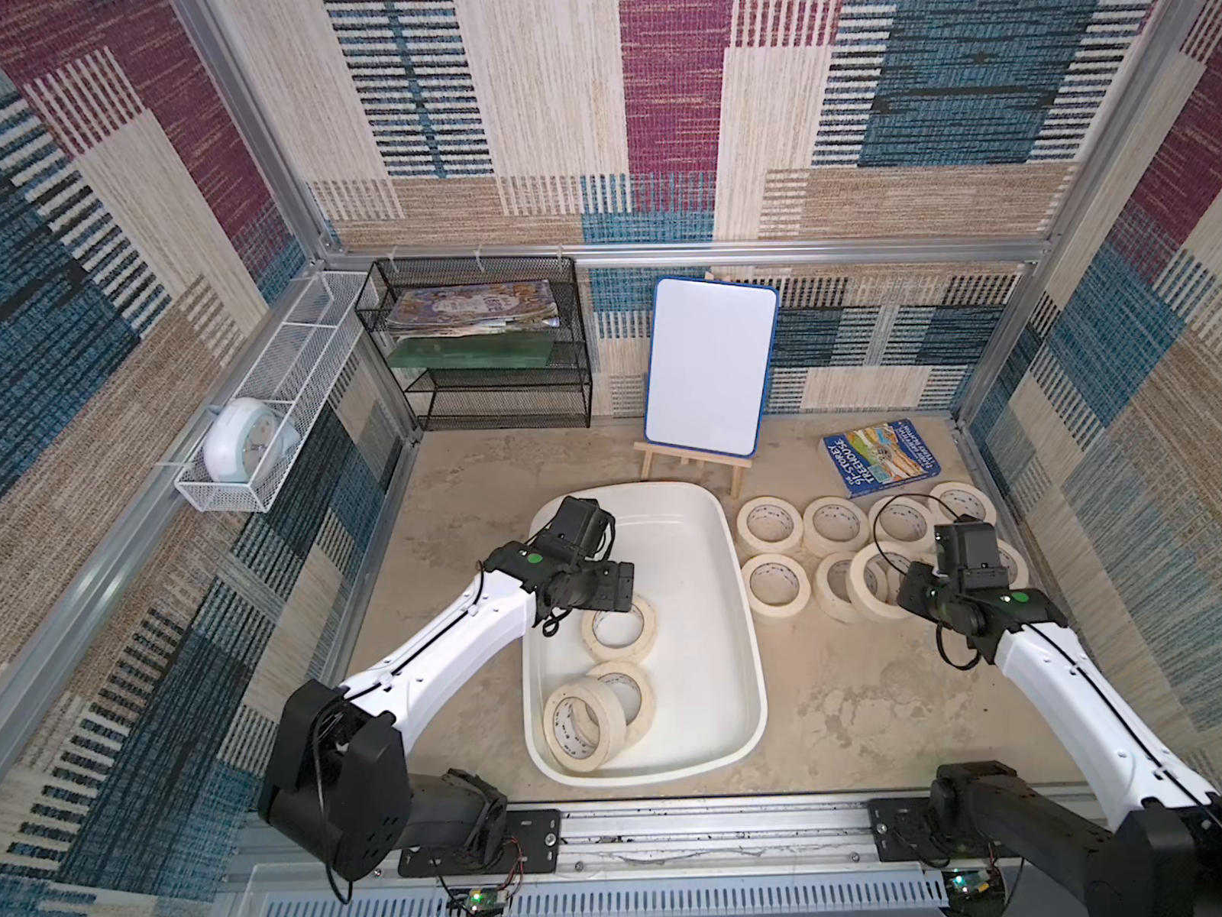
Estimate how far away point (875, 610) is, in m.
0.823
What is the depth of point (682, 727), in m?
0.827
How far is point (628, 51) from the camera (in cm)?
75.4
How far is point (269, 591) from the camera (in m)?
0.831
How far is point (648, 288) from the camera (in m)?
1.039
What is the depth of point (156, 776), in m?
0.641
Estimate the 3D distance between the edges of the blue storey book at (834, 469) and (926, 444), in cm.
20.1
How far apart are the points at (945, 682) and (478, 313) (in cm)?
88.5
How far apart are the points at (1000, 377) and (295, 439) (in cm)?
122.2
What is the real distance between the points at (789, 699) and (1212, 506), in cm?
58.8
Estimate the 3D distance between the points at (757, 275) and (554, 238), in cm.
35.6
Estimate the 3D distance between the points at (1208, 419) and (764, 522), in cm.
61.6
